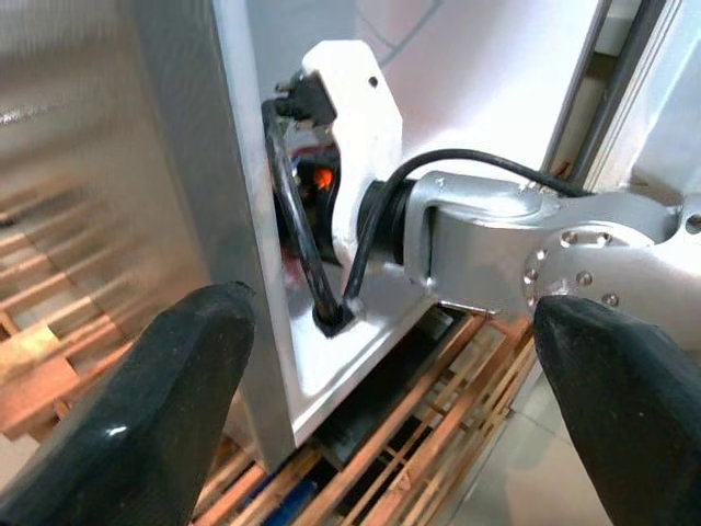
Give the range difference of pixel column 497, row 61 relative to pixel column 104, row 310.

8.9 cm

Give the range difference of pixel column 622, row 121 relative to pixel column 229, row 332.

29.8 cm

Give the range difference of pixel column 526, row 114 relative to pixel column 348, row 129.

22.4 cm

What distance separates pixel column 288, row 352 from the camera?

19.0 cm

